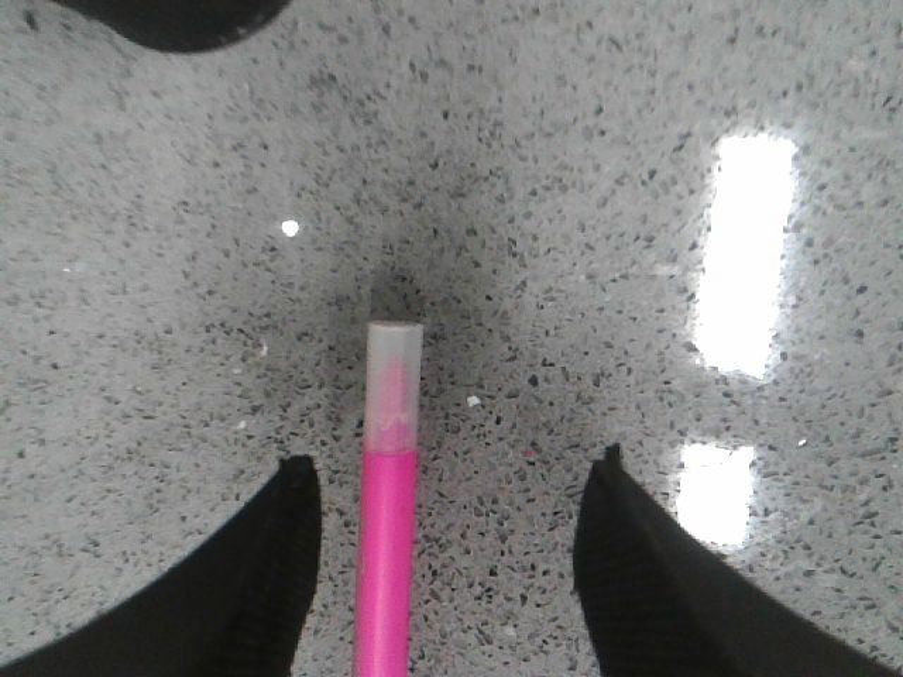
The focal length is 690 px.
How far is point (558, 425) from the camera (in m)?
0.19
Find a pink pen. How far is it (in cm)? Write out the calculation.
Position in the image: (392, 342)
Endpoints: (362, 498), (415, 501)
Span in pixels = sqrt((415 - 362)^2 + (501 - 498)^2) = 53 px
Real span ≈ 1.5 cm
Depth = focal length * real span / span in pixels = 690 * 1.5 / 53 = 19.5 cm
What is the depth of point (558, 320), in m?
0.19
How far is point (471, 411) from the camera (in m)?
0.20
